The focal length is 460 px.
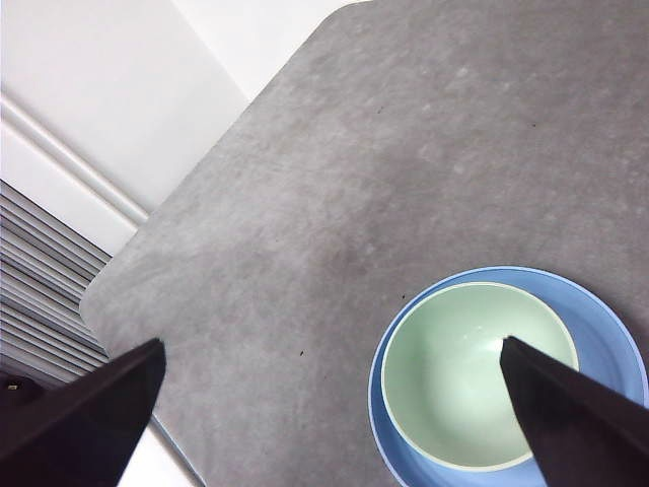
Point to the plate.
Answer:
(598, 316)

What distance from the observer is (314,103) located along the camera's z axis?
30.13 inches

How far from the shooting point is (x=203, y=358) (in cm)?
54.3

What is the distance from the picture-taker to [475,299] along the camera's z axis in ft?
1.192

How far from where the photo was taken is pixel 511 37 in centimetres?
60.7

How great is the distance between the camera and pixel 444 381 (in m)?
0.379

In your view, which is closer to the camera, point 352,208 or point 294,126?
point 352,208

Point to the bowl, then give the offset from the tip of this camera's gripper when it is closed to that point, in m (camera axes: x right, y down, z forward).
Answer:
(472, 370), offset (0.114, 0.076, 0.254)

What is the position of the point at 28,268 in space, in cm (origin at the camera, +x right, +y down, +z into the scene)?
(-77.8, 6.7, 117.7)

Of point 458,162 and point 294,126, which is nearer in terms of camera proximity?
point 458,162

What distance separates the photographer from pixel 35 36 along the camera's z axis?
1.053 metres

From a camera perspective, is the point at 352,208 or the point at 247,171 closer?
the point at 352,208

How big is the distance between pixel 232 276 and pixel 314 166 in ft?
0.641

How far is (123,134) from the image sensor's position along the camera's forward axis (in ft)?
4.092

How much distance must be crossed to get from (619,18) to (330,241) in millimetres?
423

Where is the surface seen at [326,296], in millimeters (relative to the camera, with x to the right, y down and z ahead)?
(-7, 60, 503)

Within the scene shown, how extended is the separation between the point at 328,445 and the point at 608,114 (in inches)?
16.45

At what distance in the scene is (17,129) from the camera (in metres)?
1.114

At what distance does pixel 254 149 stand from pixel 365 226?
0.326m
